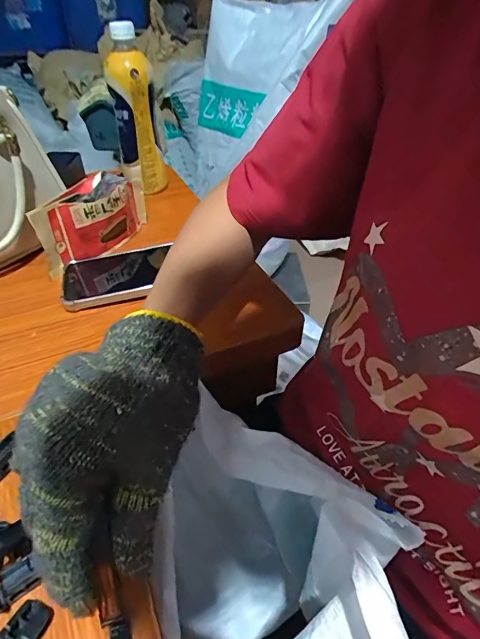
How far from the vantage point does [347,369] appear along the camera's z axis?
27.0 centimetres

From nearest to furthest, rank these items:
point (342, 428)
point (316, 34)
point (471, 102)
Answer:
point (471, 102), point (342, 428), point (316, 34)

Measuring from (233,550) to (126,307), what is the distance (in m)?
0.290

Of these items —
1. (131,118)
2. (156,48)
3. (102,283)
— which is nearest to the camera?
(102,283)

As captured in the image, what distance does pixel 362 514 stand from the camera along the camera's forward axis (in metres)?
0.244

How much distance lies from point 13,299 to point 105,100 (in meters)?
0.605

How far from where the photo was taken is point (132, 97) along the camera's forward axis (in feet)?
1.804

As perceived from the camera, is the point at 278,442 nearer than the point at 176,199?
Yes

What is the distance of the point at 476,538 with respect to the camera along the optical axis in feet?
0.824

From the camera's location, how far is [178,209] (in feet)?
1.961

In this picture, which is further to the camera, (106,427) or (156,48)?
(156,48)

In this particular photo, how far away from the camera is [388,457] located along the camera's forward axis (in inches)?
11.44

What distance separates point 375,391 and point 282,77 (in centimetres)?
84.6

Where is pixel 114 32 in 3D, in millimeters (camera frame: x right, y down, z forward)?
(-156, -358, 506)

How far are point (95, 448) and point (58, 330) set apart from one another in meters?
0.248

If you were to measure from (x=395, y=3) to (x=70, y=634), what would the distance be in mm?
350

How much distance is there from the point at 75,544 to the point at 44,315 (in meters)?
0.282

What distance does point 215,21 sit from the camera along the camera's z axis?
989 millimetres

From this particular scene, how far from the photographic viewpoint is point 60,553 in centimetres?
17.9

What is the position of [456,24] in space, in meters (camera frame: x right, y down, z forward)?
(0.093, -0.127, 0.174)

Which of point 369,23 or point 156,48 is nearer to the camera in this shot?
point 369,23

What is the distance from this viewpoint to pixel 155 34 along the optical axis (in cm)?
158.6

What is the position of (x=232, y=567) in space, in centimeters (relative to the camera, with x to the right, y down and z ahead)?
(-0.8, 27.2, 44.5)
